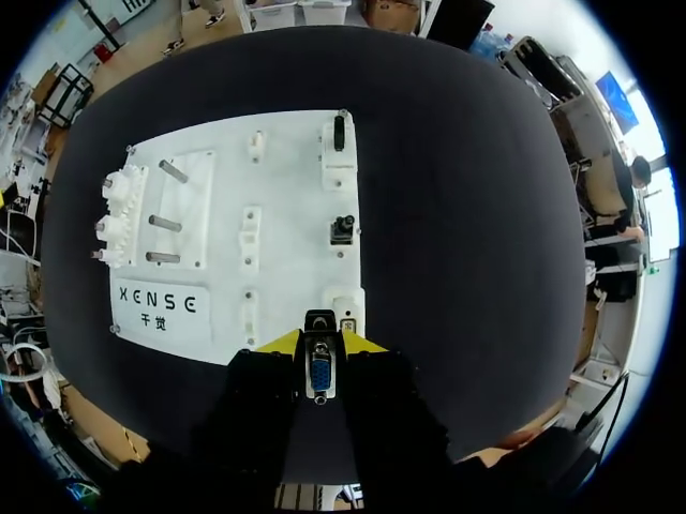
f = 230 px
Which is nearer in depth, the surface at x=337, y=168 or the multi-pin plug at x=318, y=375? multi-pin plug at x=318, y=375
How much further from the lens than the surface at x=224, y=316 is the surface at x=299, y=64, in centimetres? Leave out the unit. 3.7
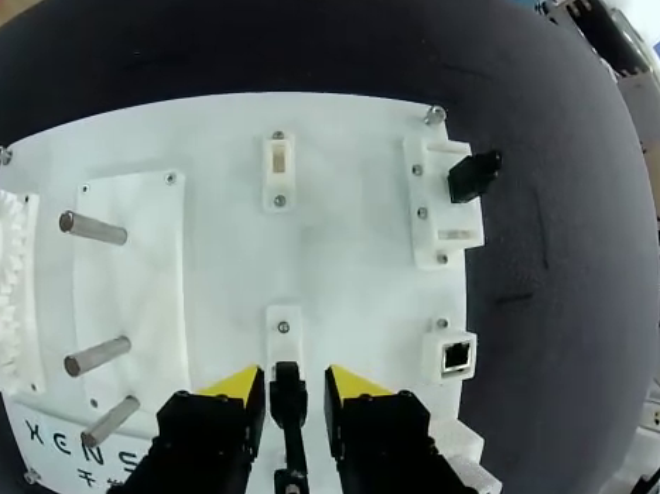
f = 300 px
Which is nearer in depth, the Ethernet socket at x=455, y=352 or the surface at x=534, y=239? Ethernet socket at x=455, y=352
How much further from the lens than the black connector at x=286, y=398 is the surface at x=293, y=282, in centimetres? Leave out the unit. 3.2
